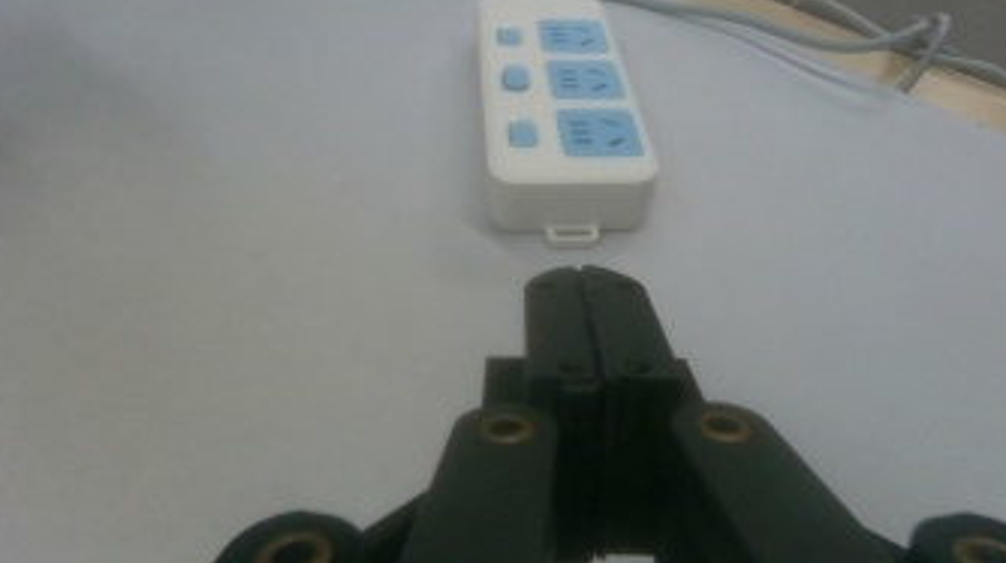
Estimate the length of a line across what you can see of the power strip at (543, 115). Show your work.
True size ≈ 6.9 cm
Endpoints: (484, 119), (638, 111)
Size in the image = √((638 - 484)² + (119 - 111)²) = 154 px
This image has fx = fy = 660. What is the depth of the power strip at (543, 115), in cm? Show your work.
Depth = focal length × true size / size in the image = 660 × 6.9 / 154 = 29.6 cm
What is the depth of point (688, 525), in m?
0.07
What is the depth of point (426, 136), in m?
0.32
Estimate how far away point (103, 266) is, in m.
0.26
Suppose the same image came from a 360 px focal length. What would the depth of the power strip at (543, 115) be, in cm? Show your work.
Depth = focal length × true size / size in the image = 360 × 6.9 / 154 = 16.1 cm
